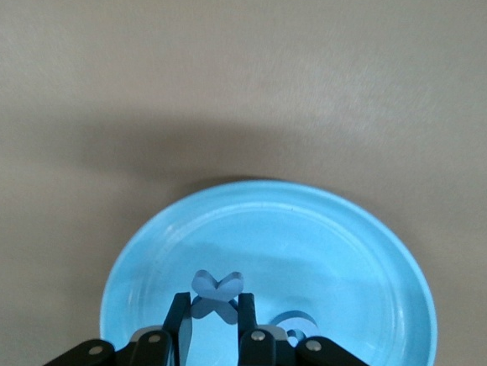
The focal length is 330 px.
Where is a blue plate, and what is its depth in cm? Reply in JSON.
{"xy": [312, 255], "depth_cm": 19.7}
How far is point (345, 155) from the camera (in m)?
0.19
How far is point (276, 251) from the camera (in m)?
0.20
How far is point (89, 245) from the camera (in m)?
0.21
